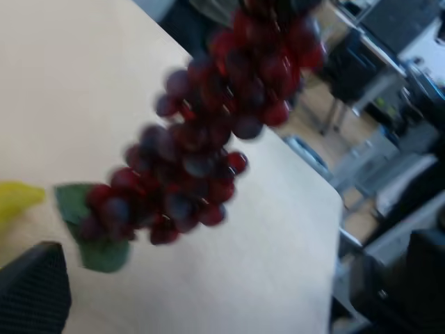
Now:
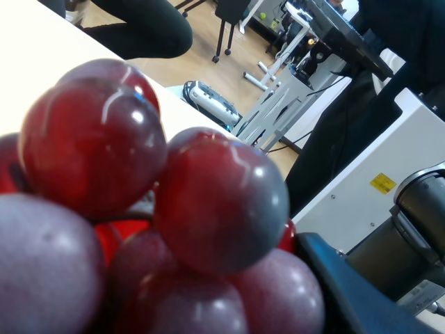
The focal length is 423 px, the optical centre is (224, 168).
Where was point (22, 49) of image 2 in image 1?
[158, 65]
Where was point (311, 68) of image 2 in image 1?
[401, 129]
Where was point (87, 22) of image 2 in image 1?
hidden
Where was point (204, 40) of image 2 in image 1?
[315, 115]
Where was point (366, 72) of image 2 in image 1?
out of view
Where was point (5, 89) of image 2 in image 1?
[141, 84]
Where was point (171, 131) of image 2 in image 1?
[254, 146]
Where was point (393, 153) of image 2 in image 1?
out of view
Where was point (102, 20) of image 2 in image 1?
hidden
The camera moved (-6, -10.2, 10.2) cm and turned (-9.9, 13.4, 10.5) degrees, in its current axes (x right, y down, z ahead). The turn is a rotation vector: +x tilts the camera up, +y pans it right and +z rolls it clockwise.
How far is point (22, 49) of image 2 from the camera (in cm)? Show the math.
Same point in image 1: (158, 65)
Lens distortion: small
With the camera's turn undone = (158, 65) rotated by (9.9, -13.4, -10.5) degrees = (15, -2)
Parallax in y = -2 - 49 = -51 px
Pixels from centre = -2 - 168 = -170 px
Depth = (focal length * move down - pixels from centre * move ahead) / parallax = (423 * (-10.2) - (-170) * 10.2) / (-51) = (-4314.6 - (-1734)) / (-51) = -2580.6 / (-51) = 50.6 cm
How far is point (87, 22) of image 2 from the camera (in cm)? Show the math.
Same point in image 1: hidden, so can't triangulate
Depth ≈ 160.4 cm
